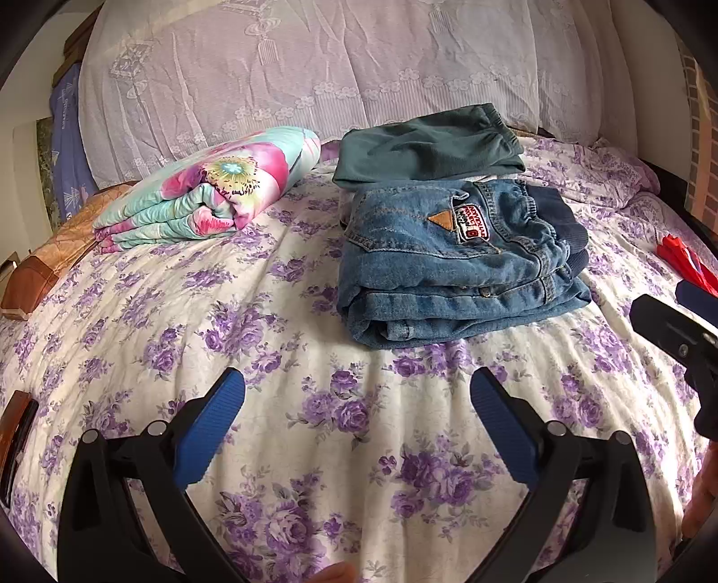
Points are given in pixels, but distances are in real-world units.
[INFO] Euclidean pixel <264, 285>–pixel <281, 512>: 20 cm.
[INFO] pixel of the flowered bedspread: <251, 341>
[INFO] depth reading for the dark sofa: Not in this picture.
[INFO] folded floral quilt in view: Yes.
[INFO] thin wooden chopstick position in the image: Not in the image.
